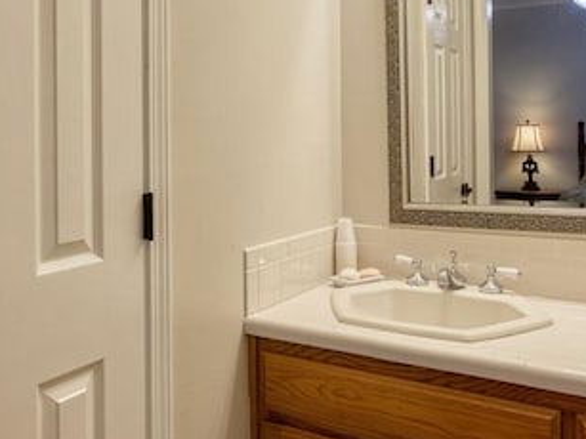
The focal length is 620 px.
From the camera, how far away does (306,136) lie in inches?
72.6

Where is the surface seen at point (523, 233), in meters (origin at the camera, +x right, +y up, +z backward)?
(0.66, -0.04, -1.79)

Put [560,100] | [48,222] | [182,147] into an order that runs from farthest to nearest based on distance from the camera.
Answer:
[560,100] > [182,147] > [48,222]

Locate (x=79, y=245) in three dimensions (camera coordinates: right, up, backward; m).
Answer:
(-0.40, -0.05, -1.16)

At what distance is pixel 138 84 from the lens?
1249mm

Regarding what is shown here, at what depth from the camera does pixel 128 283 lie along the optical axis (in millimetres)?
1263

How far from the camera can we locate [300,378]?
5.05ft

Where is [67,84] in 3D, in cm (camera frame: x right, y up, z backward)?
(-41, 25, -111)

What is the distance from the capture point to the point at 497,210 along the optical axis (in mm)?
1822

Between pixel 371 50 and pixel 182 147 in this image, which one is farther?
pixel 371 50

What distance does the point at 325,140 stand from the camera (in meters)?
1.96

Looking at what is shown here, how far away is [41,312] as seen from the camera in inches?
42.9

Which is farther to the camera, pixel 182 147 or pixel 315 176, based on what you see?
pixel 315 176

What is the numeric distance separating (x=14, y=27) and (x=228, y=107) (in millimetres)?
573

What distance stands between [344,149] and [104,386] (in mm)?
1123

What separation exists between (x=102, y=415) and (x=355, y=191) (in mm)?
1098

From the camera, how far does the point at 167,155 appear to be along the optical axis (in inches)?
51.6

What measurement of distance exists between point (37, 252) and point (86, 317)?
0.56 ft

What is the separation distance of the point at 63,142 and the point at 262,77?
0.66 metres

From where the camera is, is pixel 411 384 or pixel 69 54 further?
pixel 411 384

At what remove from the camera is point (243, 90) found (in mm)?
1549

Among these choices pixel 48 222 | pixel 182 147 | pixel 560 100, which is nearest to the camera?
pixel 48 222

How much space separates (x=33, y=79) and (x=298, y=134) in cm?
88
